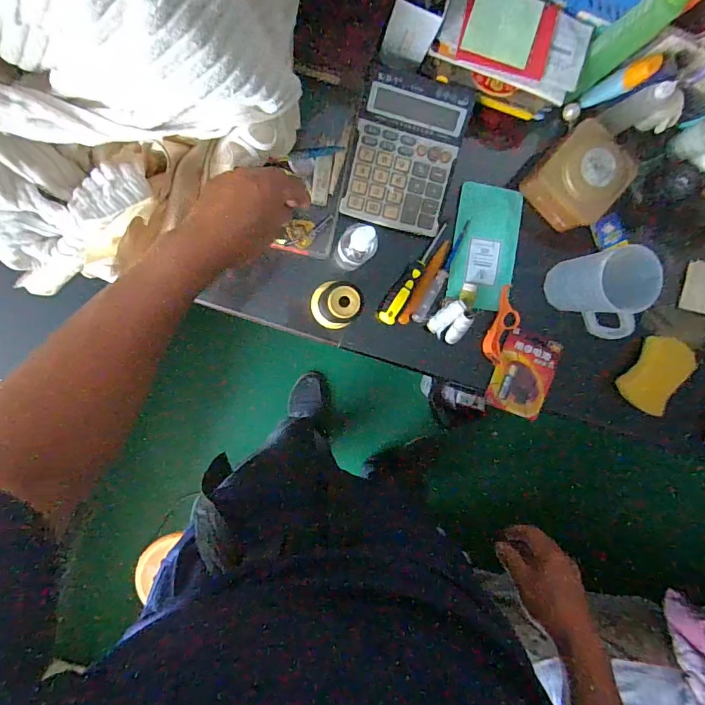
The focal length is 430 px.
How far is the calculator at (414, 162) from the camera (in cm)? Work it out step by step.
Opposite edges: (425, 77), (381, 226)
Physical size across the view ~ 19.2 cm
Size in pixels = sqrt((425 - 381)**2 + (226 - 77)**2) = 155 px
Depth = focal length * physical size / size in pixels = 430 * 19.2 / 155 = 53.3 cm
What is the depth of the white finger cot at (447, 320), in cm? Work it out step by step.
Opposite edges: (461, 301), (430, 332)
Physical size across the view ~ 5.7 cm
Size in pixels = sqrt((461 - 430)**2 + (332 - 301)**2) = 44 px
Depth = focal length * physical size / size in pixels = 430 * 5.7 / 44 = 55.7 cm
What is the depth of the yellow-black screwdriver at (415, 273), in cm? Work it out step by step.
Opposite edges: (443, 223), (385, 325)
Physical size across the view ~ 15.1 cm
Size in pixels = sqrt((443 - 385)**2 + (325 - 223)**2) = 117 px
Depth = focal length * physical size / size in pixels = 430 * 15.1 / 117 = 55.5 cm
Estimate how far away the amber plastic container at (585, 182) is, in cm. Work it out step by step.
Opposite edges: (615, 138), (540, 216)
Physical size across the view ~ 13.8 cm
Size in pixels = sqrt((615 - 540)**2 + (216 - 138)**2) = 108 px
Depth = focal length * physical size / size in pixels = 430 * 13.8 / 108 = 54.9 cm
